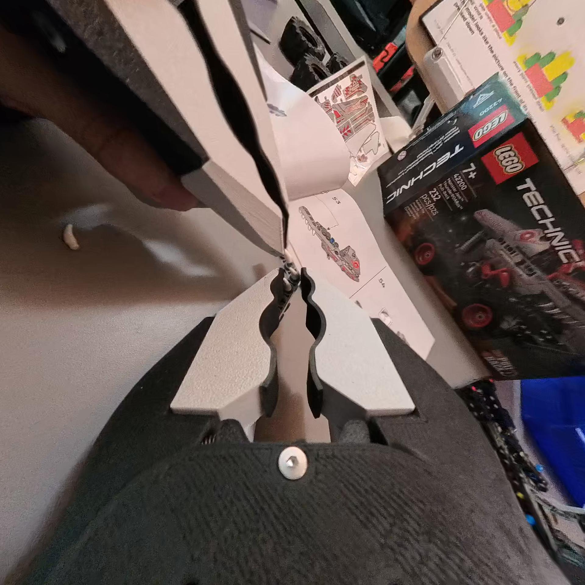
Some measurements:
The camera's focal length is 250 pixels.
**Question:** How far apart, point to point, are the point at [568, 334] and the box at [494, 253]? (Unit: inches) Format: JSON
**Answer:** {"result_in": 4.3}

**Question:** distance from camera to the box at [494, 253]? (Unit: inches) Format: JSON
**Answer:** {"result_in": 10.0}

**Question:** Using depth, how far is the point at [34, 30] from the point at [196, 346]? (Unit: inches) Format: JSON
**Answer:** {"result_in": 3.2}

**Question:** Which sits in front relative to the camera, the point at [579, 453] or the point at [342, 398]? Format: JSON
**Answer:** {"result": "point at [342, 398]"}

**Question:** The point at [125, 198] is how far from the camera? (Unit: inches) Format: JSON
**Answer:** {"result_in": 5.3}

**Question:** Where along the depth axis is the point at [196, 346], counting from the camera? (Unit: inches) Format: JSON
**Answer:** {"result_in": 3.2}

